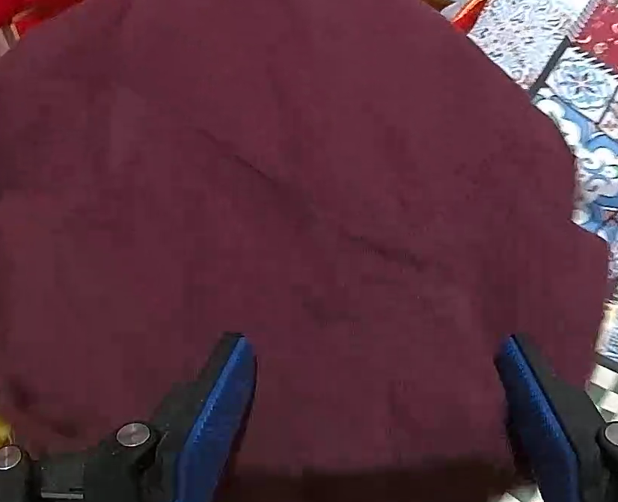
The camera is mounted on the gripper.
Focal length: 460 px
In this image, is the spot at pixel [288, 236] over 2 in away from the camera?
yes

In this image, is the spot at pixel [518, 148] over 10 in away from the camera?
no

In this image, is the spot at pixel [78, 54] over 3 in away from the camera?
yes

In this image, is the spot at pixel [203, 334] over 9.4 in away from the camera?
no

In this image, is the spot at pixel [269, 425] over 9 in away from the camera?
no

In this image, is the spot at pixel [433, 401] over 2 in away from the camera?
yes

